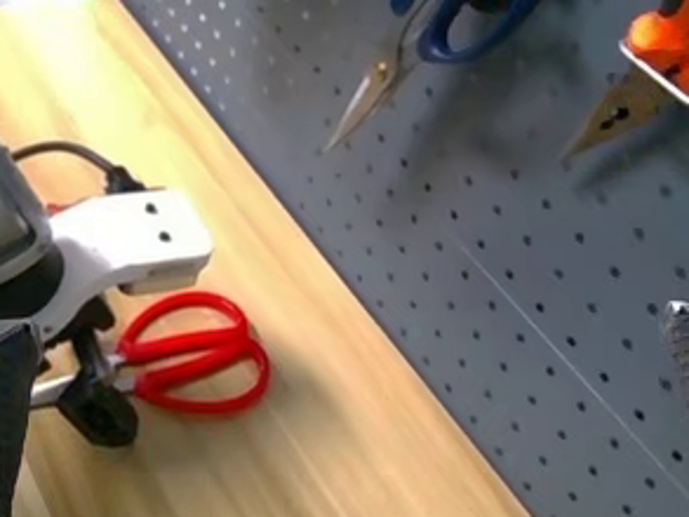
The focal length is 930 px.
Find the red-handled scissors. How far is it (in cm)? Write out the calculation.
Location: (208, 351)
Opposite edges: (133, 323), (266, 389)
Apparent size = √((266 - 133)² + (389 - 323)²) = 148 px
Physical size ≈ 9.0 cm
Distance = focal length × physical size / apparent size = 930 × 9.0 / 148 = 56.6 cm
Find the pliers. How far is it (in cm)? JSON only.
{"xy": [685, 64], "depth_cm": 32.9}
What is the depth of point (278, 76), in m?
0.626
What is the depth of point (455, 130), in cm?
48.2
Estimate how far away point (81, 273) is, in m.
0.416
